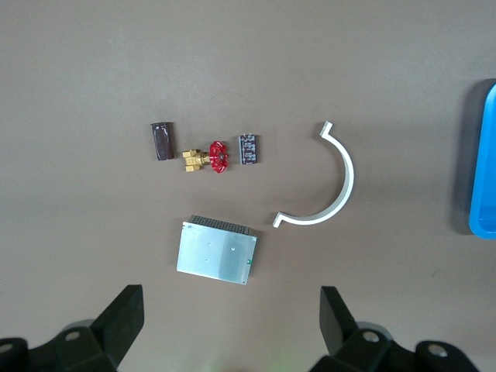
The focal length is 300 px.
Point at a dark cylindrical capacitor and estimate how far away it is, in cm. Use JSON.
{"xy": [163, 129], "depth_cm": 49.2}
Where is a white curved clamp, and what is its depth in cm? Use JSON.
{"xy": [311, 220], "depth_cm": 51.9}
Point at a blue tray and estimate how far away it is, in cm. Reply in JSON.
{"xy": [483, 211], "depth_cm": 52.1}
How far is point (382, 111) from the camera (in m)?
0.488
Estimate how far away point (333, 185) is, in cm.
52.4
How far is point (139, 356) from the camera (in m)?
0.645
